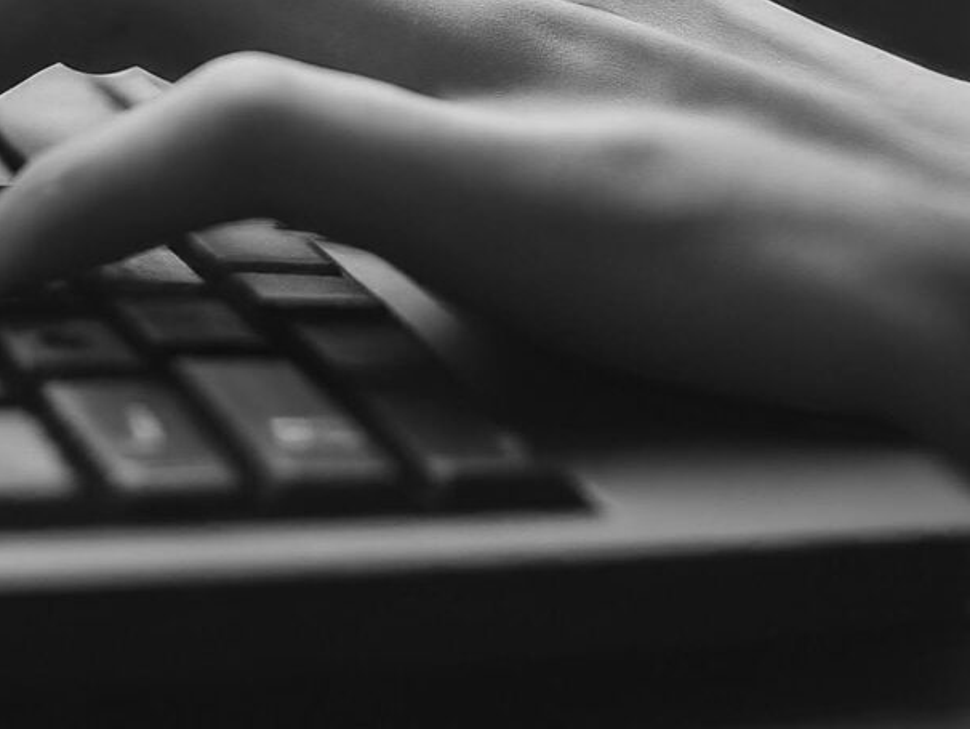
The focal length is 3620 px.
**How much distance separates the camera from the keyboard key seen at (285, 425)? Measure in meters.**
0.352

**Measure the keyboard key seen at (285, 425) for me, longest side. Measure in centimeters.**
2.3

